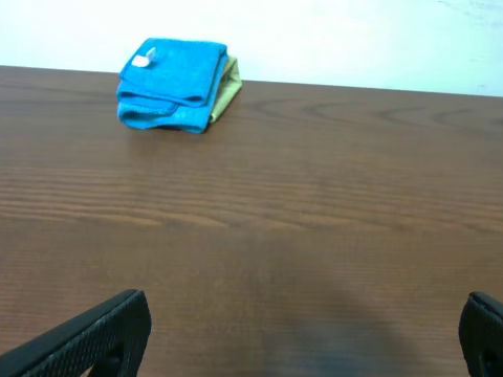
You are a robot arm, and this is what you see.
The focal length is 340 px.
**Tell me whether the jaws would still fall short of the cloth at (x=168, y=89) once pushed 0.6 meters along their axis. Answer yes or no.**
no

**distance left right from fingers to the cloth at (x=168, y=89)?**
0.172 meters to the left

